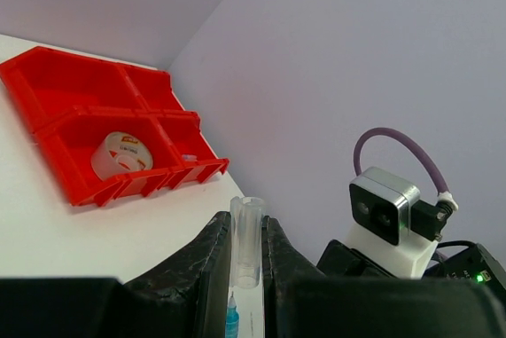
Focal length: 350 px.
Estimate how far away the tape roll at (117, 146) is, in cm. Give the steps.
Actual size: about 9.0 cm
Edge pixels: (92, 159), (145, 147)
Size in pixels = sqrt((145 - 92)^2 + (159 - 147)^2) = 54 px
Depth = focal length * actual size / size in pixels = 350 * 9.0 / 54 = 58.3 cm
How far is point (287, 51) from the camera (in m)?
0.77
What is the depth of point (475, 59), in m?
0.62
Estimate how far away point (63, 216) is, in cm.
45.4
